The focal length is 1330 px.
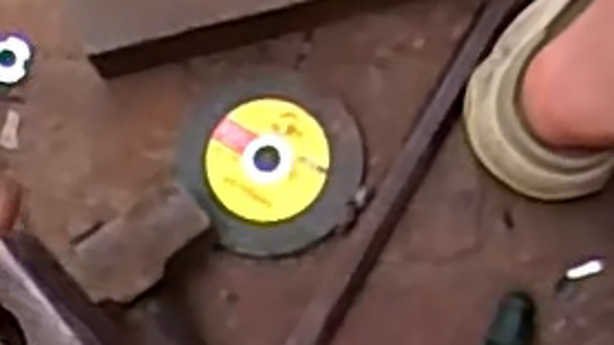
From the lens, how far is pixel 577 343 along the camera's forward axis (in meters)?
0.709

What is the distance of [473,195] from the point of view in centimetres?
72.6

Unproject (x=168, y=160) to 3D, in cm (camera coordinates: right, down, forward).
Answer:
(-7.7, -0.7, 73.8)

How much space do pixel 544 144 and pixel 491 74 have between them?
56mm

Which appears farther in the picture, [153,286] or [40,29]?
[40,29]

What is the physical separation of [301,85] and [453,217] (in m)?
0.111

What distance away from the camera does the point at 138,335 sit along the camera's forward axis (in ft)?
2.194

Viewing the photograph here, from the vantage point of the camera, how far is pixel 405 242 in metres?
0.725

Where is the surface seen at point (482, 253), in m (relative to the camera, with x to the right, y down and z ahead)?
(0.096, 0.044, 0.727)

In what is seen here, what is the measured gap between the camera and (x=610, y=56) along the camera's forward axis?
24.74 inches

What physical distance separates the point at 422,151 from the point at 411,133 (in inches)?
0.44

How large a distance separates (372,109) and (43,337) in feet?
1.746

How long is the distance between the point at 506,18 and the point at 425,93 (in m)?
0.060

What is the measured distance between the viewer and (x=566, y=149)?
661mm

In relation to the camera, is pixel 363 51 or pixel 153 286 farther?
pixel 363 51

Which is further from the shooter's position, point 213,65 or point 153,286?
point 213,65

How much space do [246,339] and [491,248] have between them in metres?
0.143

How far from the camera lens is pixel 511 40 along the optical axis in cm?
70.6

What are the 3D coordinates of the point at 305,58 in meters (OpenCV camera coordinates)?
(-0.001, -0.064, 0.742)

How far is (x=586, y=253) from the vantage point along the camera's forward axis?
73.2 cm

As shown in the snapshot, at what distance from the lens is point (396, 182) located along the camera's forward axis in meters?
0.715
